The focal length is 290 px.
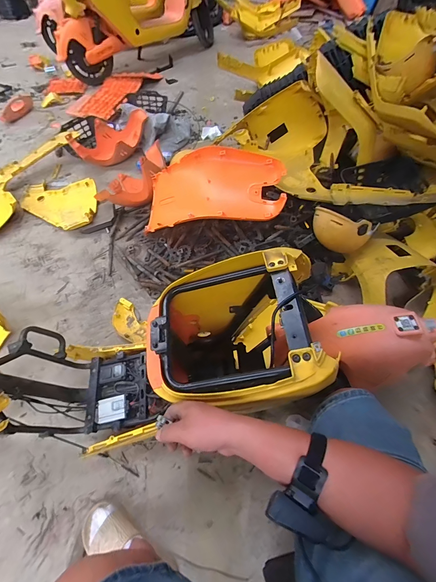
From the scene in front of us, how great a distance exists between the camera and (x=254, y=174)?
1.17 metres

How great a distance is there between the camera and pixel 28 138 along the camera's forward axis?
1943mm

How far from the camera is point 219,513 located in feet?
2.64

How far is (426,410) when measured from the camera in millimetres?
912

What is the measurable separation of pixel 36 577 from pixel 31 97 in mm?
2812

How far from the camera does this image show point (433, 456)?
87.1 cm

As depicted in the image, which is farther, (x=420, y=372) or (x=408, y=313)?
(x=420, y=372)

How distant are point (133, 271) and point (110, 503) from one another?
2.668 feet

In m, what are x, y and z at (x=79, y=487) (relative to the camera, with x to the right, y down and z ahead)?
(-0.404, 0.573, 0.842)

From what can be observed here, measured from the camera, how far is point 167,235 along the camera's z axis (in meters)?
1.30

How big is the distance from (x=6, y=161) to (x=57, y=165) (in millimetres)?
338

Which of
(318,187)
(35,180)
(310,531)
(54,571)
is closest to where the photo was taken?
(310,531)

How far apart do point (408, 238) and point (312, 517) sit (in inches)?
47.05

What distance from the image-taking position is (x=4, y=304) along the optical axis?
1207 millimetres

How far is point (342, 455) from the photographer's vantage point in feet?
1.23

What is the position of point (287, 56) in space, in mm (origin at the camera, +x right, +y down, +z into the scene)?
(441, -1488, 1827)

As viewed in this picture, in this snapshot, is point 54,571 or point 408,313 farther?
point 54,571

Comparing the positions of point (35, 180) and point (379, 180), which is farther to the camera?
point (35, 180)

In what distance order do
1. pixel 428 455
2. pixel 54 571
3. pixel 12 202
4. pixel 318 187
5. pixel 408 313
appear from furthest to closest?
pixel 12 202
pixel 318 187
pixel 428 455
pixel 54 571
pixel 408 313

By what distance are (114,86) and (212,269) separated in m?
2.29

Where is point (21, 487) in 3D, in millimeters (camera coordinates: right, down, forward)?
(-582, 583, 855)

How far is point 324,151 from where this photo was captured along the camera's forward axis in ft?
4.68

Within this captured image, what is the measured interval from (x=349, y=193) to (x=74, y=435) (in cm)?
127.6
